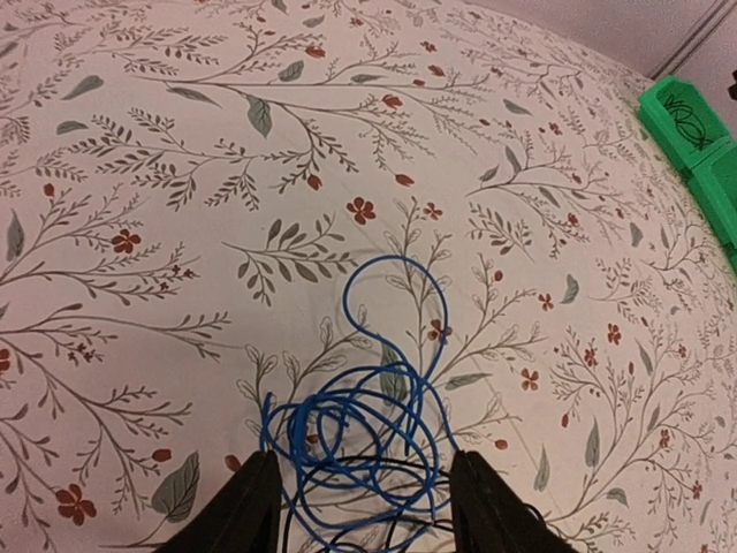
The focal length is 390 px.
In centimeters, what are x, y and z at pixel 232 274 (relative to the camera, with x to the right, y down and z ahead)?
(-6.3, 0.2, 18.0)

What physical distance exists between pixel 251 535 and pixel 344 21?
1.203 ft

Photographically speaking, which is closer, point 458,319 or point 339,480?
point 339,480

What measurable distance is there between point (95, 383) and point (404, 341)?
149mm

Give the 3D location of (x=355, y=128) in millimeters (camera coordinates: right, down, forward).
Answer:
(-6, -93, 245)

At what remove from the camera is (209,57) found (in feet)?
0.784

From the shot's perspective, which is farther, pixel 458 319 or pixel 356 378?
pixel 458 319

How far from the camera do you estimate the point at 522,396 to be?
0.198m

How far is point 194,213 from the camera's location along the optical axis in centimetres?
18.7

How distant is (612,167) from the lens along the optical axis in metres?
0.336

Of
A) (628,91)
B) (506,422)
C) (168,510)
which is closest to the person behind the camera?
(168,510)

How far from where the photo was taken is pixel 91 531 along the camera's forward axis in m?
0.112

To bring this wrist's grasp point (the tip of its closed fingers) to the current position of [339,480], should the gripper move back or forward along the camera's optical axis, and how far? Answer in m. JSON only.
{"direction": "forward", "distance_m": 0.061}

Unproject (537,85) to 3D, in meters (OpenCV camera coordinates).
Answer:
(0.182, -0.196, 0.357)

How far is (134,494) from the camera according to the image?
126 millimetres

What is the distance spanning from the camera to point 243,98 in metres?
0.230

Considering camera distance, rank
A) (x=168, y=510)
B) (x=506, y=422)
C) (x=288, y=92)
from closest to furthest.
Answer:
(x=168, y=510) < (x=506, y=422) < (x=288, y=92)

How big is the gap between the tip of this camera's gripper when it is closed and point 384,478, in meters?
0.079

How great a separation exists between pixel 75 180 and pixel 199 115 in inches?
3.34

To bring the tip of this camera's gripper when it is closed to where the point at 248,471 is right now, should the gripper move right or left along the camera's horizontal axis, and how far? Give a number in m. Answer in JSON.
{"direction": "left", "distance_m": 0.027}

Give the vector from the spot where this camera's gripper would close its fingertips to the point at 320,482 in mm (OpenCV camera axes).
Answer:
(-19, 39, 58)

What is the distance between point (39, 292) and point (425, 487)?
20.6 centimetres

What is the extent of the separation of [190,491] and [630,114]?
0.611 meters

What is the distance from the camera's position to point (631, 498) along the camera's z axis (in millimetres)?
189

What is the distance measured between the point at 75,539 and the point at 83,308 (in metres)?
0.106

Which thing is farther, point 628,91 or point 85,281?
point 628,91

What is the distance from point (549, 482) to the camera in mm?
180
